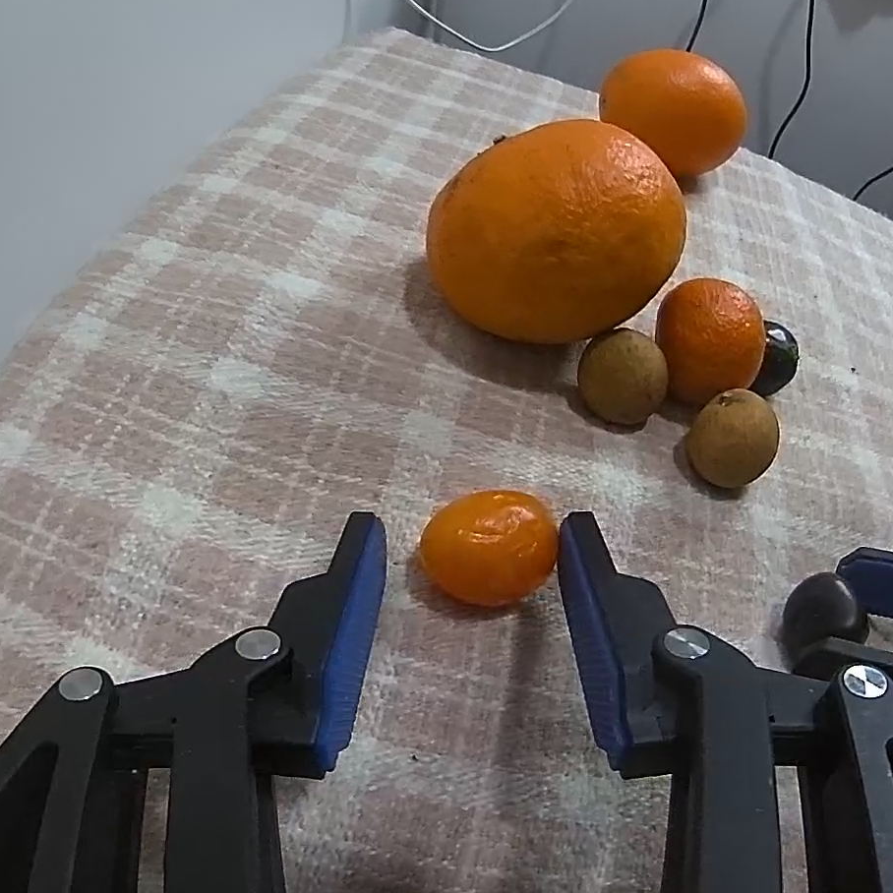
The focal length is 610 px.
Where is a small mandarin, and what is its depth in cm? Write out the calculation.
Pixel: (486, 548)
Edges: (488, 491), (488, 607)
Span in pixels = 607 - 491 = 116 px
Physical span ≈ 2.3 cm
Depth = focal length × physical span / span in pixels = 610 × 2.3 / 116 = 12.1 cm
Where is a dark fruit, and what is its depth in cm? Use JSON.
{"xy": [781, 357], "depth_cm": 18.0}
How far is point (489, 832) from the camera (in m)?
0.089
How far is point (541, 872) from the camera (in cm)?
8.5
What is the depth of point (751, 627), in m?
0.128
